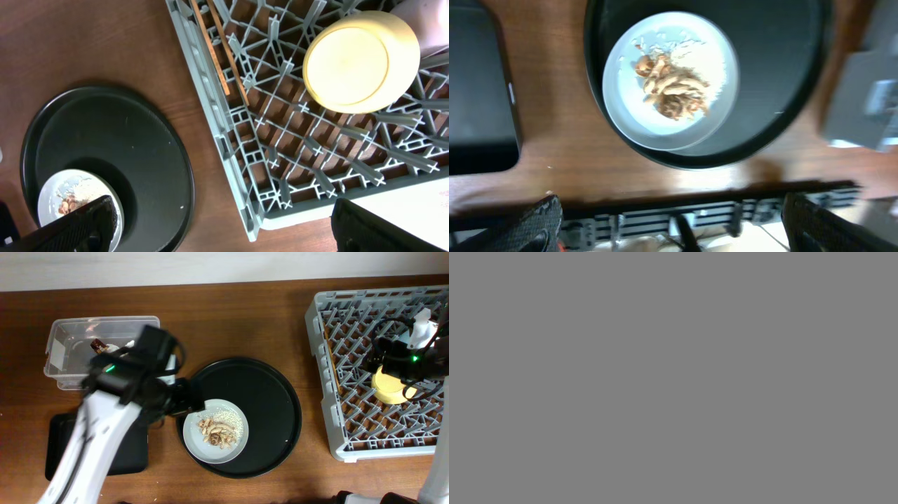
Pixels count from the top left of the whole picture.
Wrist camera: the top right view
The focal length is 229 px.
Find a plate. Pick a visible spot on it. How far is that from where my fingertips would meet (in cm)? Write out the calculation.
Where the fingertips would meet: at (671, 207), depth ≈ 9.5 cm
Plate: at (624, 83), depth ≈ 30.0 cm
Ahead = object depth - fingertip depth = 30.0 - 9.5 = 20.5 cm
Right of the fingertips ≈ -6.4 cm
Down from the fingertips ≈ -9.0 cm
Total distance = √(ahead² + right² + down²) = √(20.5² + (-6.4)² + (-9.0)²) = 23.3 cm
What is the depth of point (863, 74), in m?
0.375
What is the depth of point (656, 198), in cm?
39.8
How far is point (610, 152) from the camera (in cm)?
33.9
